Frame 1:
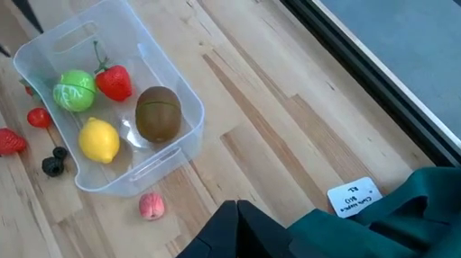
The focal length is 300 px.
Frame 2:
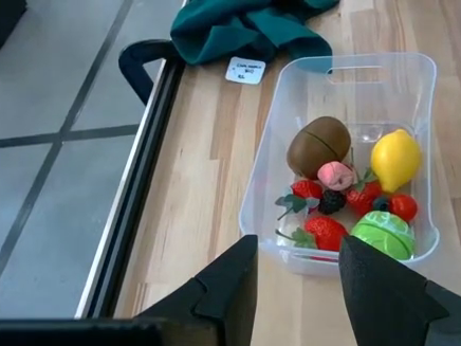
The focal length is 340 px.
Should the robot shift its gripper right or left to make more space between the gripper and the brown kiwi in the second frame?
left
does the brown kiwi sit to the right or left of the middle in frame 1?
left
